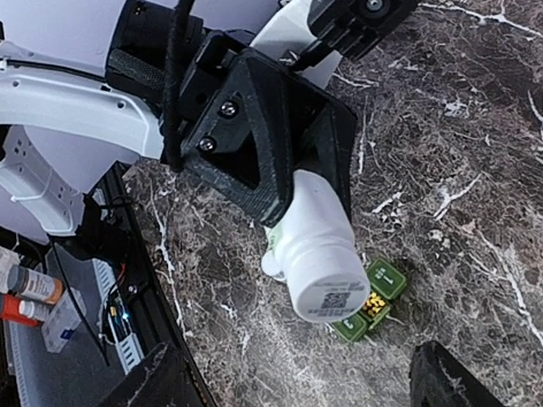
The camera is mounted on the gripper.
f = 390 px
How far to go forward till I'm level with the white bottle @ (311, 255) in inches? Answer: 1.4 inches
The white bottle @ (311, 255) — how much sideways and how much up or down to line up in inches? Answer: 0.2 inches to the right, then 0.3 inches up
